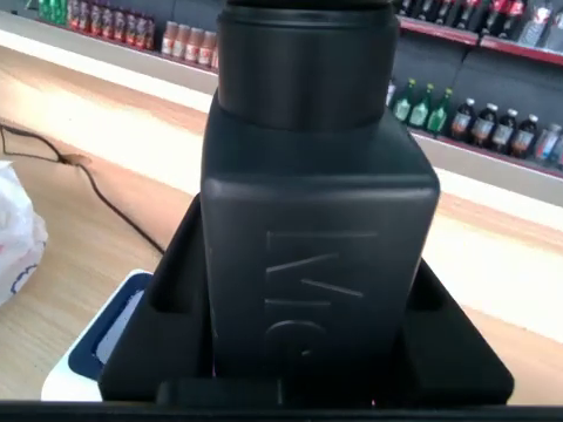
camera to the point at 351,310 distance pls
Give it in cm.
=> It's roughly 7.0 cm from the lens.
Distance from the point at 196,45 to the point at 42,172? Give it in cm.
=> About 173.4 cm.
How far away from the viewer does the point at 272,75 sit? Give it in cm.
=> 6.4 cm, roughly.
